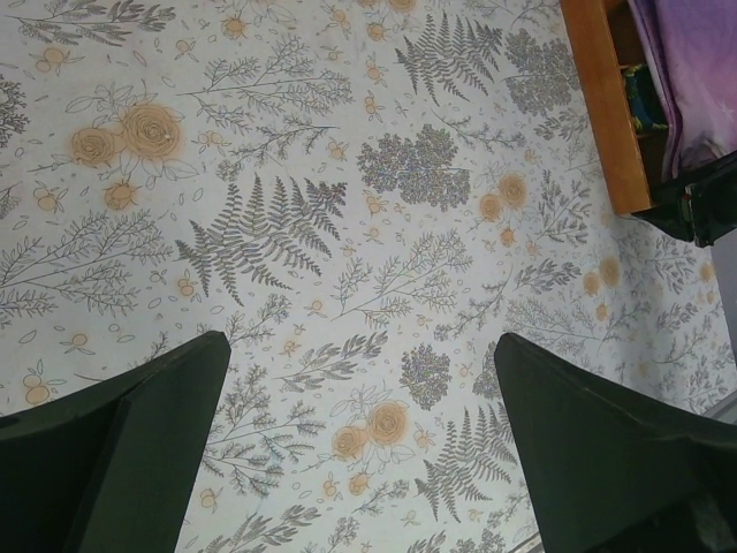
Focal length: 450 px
Quick sanity check: pixel column 569, row 240 more than 40 cm out from the camera? Yes or no?
Answer:
yes
Any idea how far pixel column 107, row 476 is from pixel column 192, row 65, in cm?
Answer:
36.1 cm
What's the z-distance of pixel column 524, row 168 from the camera, in cm?
Answer:
51.4 cm
